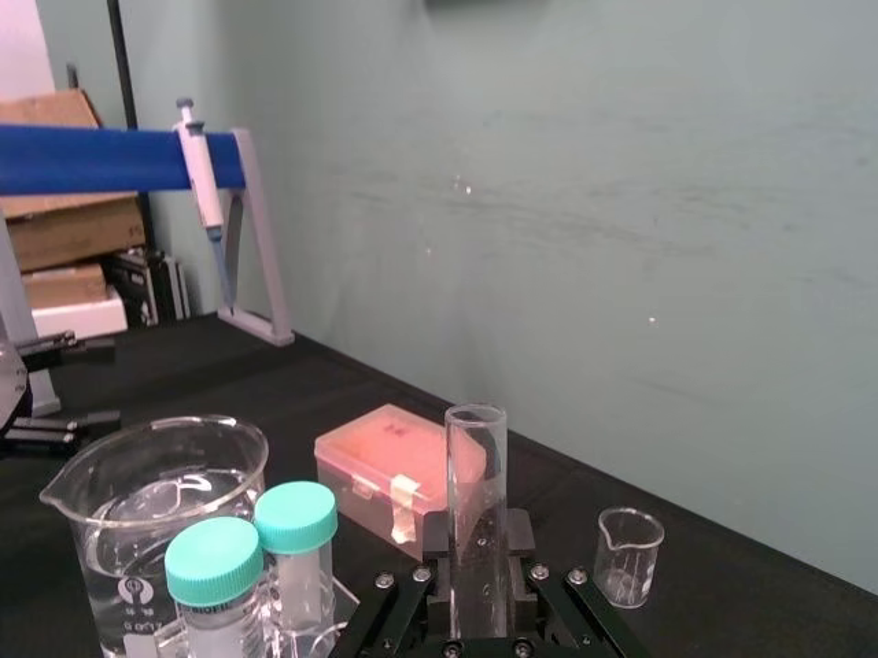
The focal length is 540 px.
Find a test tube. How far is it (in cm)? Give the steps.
Location: (214, 561)
Opposite edges: (170, 589), (257, 586)
Apparent span = √((257 − 170)² + (589 − 586)²) = 87 px
Real span ≈ 3.1 cm
Distance = focal length × real span ÷ apparent span = 540 × 3.1 ÷ 87 = 19.2 cm
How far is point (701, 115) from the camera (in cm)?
60.9
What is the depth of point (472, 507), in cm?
15.4
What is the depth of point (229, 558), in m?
0.202
